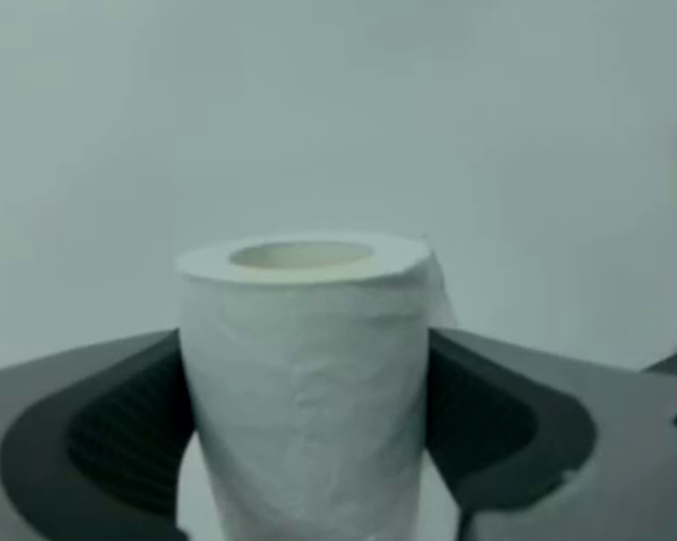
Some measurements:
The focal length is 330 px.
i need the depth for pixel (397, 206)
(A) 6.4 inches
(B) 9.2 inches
B
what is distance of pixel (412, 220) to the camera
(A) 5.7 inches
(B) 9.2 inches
B
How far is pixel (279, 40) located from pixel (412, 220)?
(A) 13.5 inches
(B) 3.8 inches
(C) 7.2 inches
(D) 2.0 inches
C
